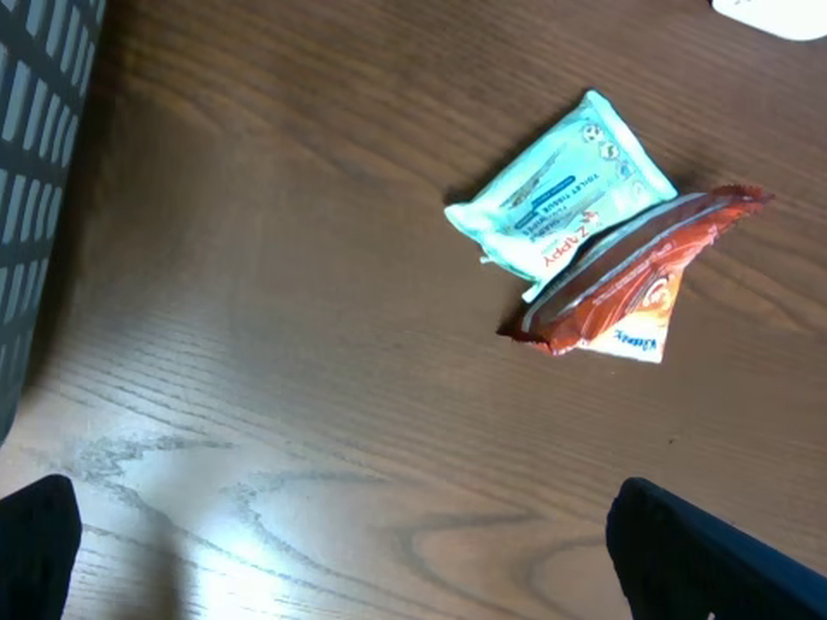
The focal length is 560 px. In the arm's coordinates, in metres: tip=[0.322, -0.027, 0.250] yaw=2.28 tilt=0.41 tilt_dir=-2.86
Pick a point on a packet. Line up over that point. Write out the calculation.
Packet: pixel (583, 179)
Where the gripper would land: (264, 329)
Offset right in the picture ~ 0.190 m
Offset up in the picture ~ 0.094 m
Picture right, in the arm's axes = (cos(yaw), sin(yaw)) = (cos(2.28), sin(2.28)) = (-0.651, 0.759)
Picture up, in the arm's axes = (-sin(yaw), cos(yaw)) = (-0.759, -0.651)
Move = offset right * picture right + offset up * picture up = 0.190 * (-0.651, 0.759) + 0.094 * (-0.759, -0.651) = (-0.195, 0.083) m
Goal = tip + move = (0.322, -0.027) + (-0.195, 0.083) = (0.127, 0.056) m
Length of the move = sqrt((-0.195)**2 + 0.083**2) = 0.212 m
Lined up to begin with (within 0.02 m)? 0.212 >= 0.02, so no
